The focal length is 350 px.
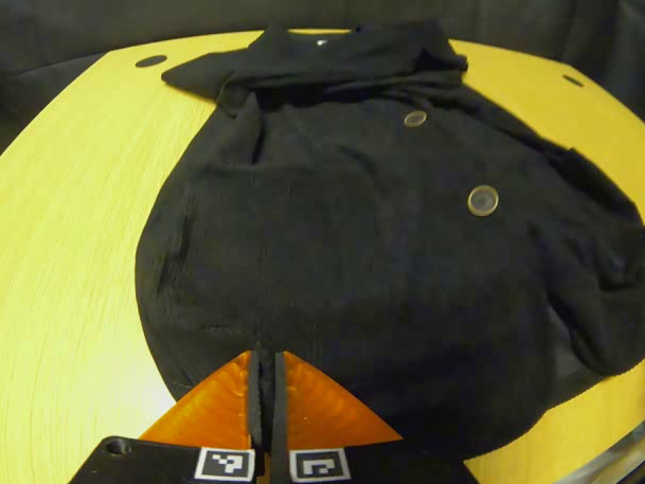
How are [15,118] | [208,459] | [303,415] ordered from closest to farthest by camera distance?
[208,459] < [303,415] < [15,118]

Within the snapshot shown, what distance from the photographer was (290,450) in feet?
0.252

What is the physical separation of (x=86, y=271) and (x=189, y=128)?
17.5 centimetres

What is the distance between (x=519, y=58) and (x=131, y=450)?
0.805m

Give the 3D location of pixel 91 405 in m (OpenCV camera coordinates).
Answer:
(-0.111, 0.098, 0.121)

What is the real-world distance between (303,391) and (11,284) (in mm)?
209

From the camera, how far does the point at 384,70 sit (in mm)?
312

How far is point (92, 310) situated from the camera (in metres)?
0.155

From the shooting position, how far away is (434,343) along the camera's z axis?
150mm

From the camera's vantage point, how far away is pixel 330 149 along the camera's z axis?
0.788 ft

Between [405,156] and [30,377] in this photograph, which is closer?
[30,377]

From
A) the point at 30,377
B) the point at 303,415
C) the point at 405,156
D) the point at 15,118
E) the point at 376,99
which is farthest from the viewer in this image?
the point at 15,118

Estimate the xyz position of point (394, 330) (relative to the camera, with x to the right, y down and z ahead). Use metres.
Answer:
(0.036, 0.049, 0.155)

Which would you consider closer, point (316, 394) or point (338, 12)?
point (316, 394)

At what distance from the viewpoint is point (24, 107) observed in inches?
19.09

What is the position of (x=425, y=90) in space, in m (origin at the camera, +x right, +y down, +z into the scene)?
(0.108, -0.167, 0.293)

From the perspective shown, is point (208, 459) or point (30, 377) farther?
point (30, 377)

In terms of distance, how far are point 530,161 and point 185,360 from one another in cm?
29.4

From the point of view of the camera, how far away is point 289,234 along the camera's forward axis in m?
0.189

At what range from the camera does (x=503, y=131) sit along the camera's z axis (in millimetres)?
267

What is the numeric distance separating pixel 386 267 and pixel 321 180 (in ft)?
0.262

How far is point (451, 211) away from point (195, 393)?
0.182m

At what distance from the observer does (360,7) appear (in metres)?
0.532
